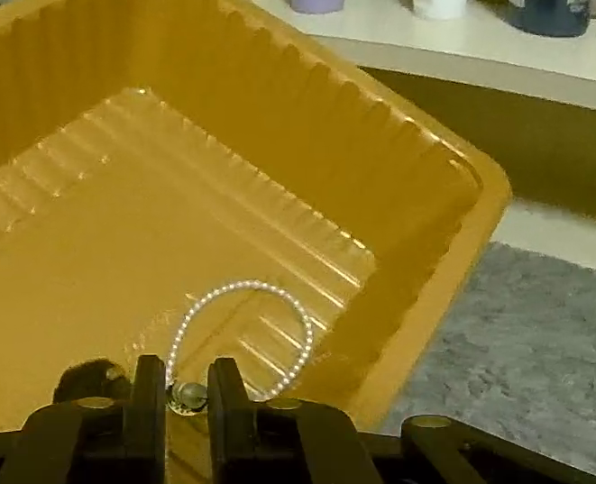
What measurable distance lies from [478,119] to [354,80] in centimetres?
12.1

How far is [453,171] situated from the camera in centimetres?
28.5

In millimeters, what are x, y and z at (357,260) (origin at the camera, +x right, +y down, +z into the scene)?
(27, 8, 309)

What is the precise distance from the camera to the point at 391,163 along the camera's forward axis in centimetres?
29.6

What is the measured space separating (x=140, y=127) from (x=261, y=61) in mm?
67

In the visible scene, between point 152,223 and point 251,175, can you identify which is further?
point 251,175

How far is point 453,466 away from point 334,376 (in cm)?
14.7

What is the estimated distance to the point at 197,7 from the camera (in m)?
0.301

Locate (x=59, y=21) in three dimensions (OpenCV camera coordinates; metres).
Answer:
(-0.101, -0.096, 0.267)

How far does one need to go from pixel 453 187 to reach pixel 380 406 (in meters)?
0.125

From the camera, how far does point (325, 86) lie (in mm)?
294

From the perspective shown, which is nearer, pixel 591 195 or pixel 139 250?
pixel 139 250

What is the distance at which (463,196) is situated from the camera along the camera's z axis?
0.926ft

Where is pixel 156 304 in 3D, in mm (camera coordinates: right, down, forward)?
(-55, 25, 258)

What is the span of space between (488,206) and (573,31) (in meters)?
0.098

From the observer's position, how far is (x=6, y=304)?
23.4 centimetres

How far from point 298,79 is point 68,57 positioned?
10.5 centimetres

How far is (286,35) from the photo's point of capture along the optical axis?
29.3 centimetres

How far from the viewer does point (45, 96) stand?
0.277 m

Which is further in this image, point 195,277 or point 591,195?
point 591,195

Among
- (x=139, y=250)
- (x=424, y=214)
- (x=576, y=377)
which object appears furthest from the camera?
(x=424, y=214)

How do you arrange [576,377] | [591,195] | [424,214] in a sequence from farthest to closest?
[591,195] > [424,214] > [576,377]

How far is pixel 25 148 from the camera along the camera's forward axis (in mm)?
280
